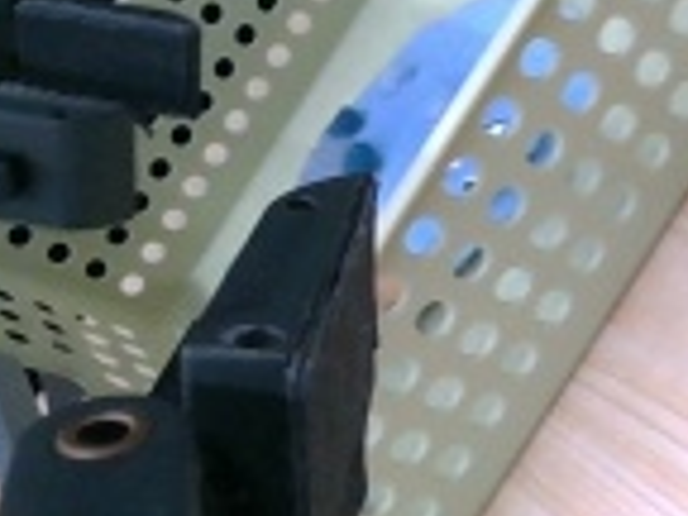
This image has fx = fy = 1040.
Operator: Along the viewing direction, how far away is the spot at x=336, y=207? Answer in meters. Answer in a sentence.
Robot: In camera coordinates, the spot at x=336, y=207 has a depth of 0.099 m.
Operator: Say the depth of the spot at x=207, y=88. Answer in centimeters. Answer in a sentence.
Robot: Looking through the camera, the spot at x=207, y=88 is about 39.5 cm away.
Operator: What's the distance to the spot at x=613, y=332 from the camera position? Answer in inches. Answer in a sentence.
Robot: From the lens, the spot at x=613, y=332 is about 10.3 in away.
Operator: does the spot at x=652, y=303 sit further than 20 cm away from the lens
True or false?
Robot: true
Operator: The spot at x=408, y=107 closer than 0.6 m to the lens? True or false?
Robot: true
